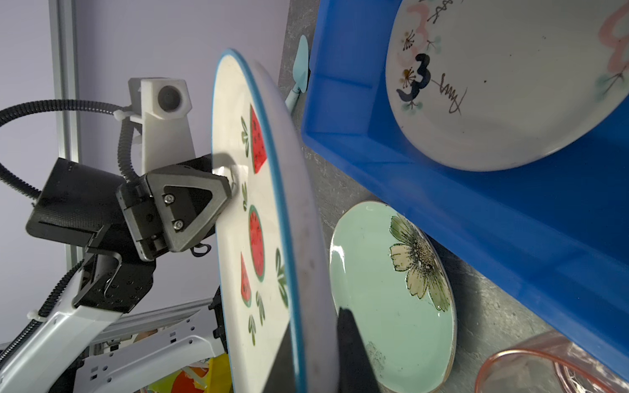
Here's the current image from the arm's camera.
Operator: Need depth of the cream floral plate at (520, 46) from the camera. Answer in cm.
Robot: About 20.3 centimetres.
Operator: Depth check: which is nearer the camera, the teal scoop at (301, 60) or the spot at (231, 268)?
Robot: The closer one is the spot at (231, 268).
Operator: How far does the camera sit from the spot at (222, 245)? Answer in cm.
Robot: Close to 23.7 centimetres.
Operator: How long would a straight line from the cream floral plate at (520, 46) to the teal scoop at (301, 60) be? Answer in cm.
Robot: About 37.8 centimetres, straight-line.
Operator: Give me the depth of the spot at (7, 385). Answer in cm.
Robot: The spot at (7, 385) sits about 33.1 centimetres away.
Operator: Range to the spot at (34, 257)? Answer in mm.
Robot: Approximately 628 millimetres.
